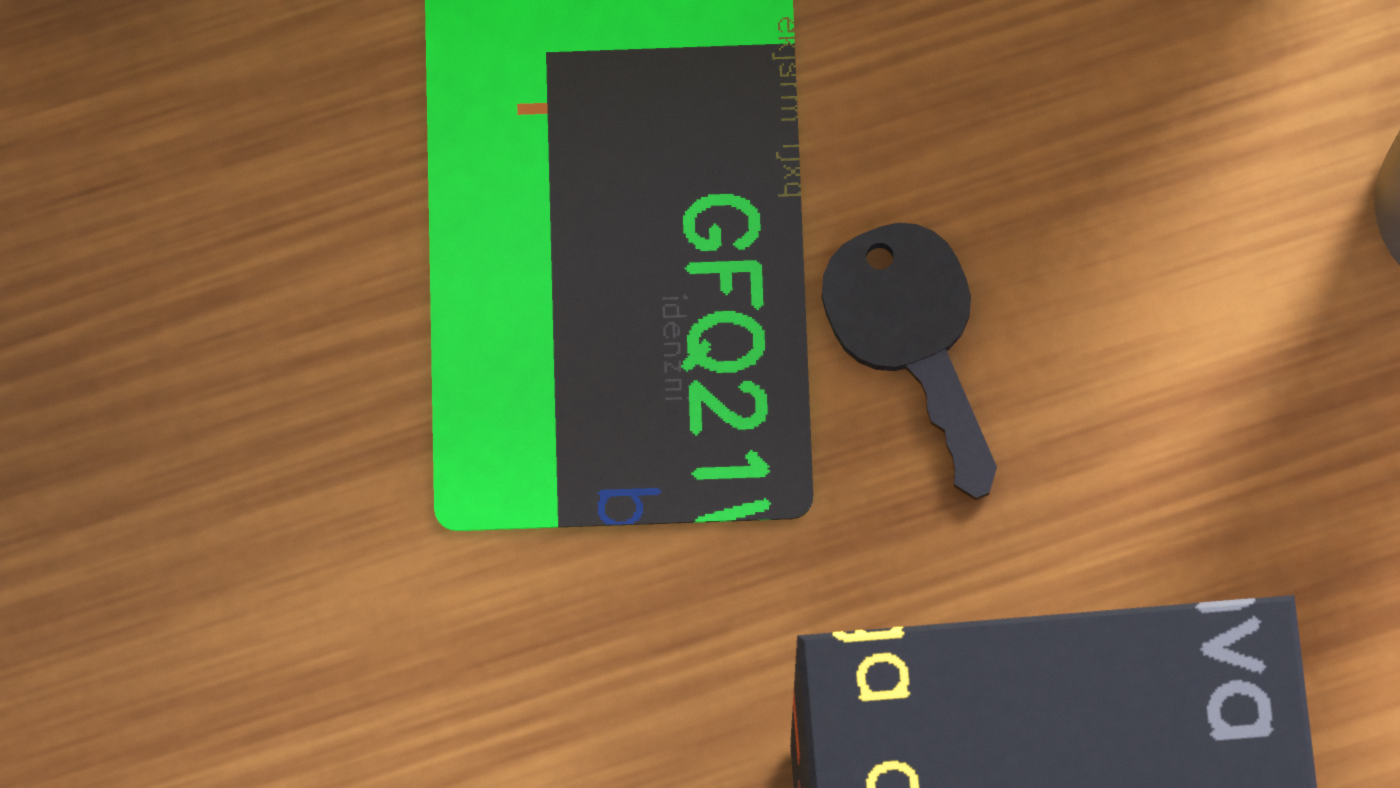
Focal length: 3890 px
- Euclidean distance the key at (911, 330) to the point at (697, 120): 4.5 cm
- range the point at (791, 744) to the point at (1149, 1): 12.4 cm
- the key at (911, 330) observed depth: 55.7 cm
- depth to the point at (2, 52): 57.1 cm
- range the point at (1096, 735) to the point at (1095, 600): 9.6 cm
- sensor-to-point at (791, 744) distance: 53.6 cm
- the point at (1149, 1) depth value: 57.1 cm
